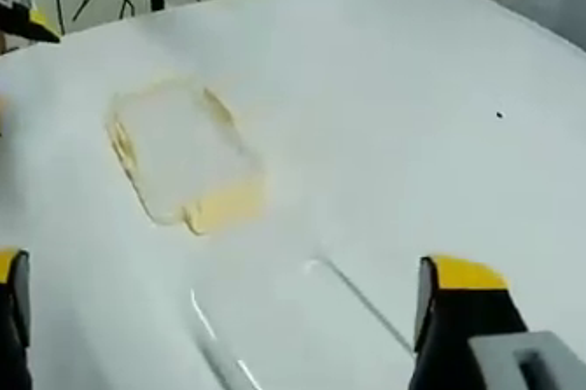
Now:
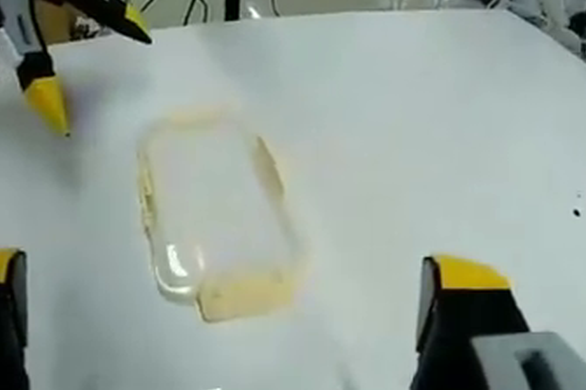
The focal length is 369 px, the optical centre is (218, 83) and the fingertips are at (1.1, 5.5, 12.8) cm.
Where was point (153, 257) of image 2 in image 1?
[138, 195]
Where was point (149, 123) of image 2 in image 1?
[111, 100]
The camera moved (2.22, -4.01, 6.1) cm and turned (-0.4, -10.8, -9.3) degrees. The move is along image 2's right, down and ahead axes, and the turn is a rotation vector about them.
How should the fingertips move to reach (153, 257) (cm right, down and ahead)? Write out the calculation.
Match in image 1: (138, 195)
Lens distortion: too large to triangulate
Estimated depth ≈ 23.6 cm
Right of the camera ≈ -4.6 cm
Down from the camera ≈ 12.3 cm
Offset = (right, down, depth) - fingertips = (-4.6, 12.3, 23.6) - (1.1, 5.5, 12.8) = (-5.7, 6.8, 10.8) cm
Would the fingertips close on that exact spot? no
